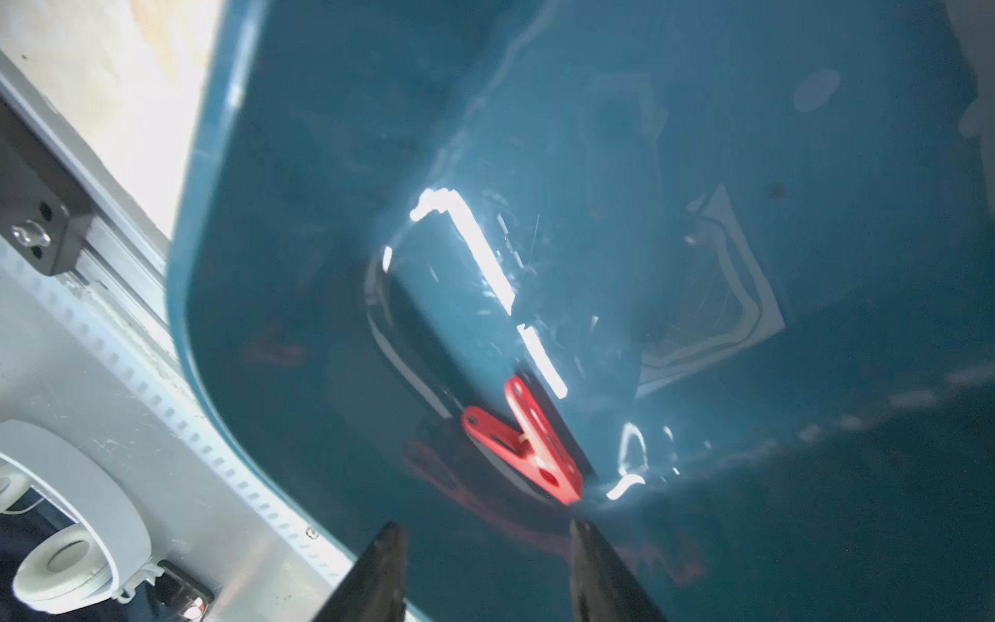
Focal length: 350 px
**From this vantage point, how far off is the red clothespin?**
13.8 centimetres

**The red clothespin, left or right of the fingertips, and how much?**
Right 1.5 centimetres

